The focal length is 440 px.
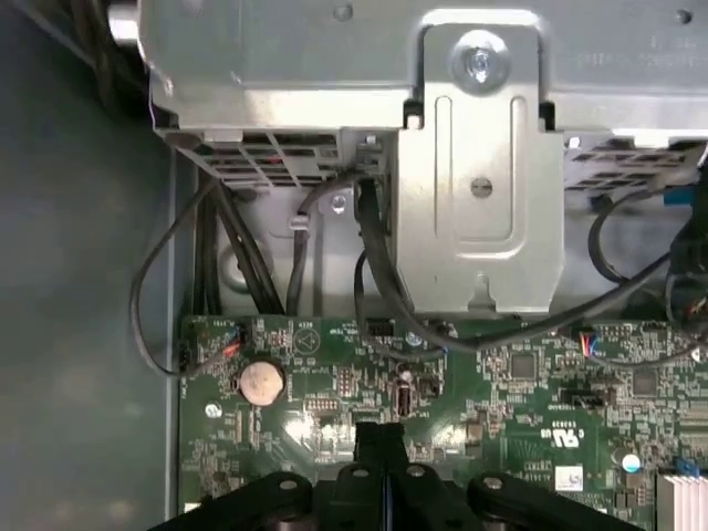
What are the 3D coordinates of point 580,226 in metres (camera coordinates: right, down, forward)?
(0.117, -0.023, 0.223)

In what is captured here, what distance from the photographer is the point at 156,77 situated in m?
0.13

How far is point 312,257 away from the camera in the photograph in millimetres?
223

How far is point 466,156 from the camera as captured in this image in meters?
0.13

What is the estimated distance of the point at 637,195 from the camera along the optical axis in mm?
203

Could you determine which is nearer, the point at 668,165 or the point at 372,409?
the point at 668,165

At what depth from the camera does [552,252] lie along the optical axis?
0.13 meters

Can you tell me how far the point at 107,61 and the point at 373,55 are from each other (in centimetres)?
7.8

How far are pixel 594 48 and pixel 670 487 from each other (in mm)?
193

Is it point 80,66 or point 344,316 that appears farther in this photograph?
point 344,316

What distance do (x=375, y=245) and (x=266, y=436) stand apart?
12.0 cm

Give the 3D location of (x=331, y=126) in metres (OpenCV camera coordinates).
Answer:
(-0.006, -0.043, 0.130)

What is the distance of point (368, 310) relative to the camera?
0.22 m

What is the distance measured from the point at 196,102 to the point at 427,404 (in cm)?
15.9

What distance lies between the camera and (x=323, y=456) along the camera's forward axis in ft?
0.68

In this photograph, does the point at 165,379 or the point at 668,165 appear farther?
the point at 165,379

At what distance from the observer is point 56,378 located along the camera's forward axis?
0.411 ft
